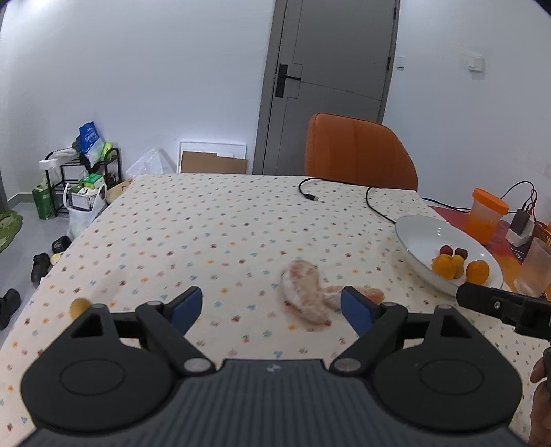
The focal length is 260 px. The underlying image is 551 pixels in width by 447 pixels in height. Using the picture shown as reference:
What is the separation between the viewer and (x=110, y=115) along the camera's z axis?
145.6cm

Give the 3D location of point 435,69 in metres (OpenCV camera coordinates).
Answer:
(0.927, -0.923, 1.041)

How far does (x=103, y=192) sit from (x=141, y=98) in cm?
69.6

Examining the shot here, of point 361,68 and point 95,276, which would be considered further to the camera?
point 361,68

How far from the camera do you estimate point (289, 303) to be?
0.261 m

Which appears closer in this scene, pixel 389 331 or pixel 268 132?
pixel 389 331

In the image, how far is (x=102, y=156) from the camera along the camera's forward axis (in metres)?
1.429

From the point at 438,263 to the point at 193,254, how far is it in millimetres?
336

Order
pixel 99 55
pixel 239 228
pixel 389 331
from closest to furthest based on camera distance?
1. pixel 389 331
2. pixel 239 228
3. pixel 99 55

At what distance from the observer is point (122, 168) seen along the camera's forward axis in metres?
1.668

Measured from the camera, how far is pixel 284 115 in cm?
162.6

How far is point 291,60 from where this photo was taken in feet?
4.697

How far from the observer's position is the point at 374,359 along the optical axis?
0.206 feet

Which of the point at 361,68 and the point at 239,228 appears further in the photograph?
the point at 361,68

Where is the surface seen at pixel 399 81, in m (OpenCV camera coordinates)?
(0.876, -1.034, 1.414)

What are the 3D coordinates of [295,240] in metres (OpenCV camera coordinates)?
(0.032, 0.015, 0.369)

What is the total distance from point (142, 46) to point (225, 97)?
0.747 meters

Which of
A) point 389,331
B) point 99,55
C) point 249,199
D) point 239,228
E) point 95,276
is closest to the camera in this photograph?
point 389,331

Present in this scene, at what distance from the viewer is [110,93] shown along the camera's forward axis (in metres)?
1.373

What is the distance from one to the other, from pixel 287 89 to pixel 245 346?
1693 mm

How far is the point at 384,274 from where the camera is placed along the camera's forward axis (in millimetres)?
318

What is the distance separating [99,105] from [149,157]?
0.657m

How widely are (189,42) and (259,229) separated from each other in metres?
1.633
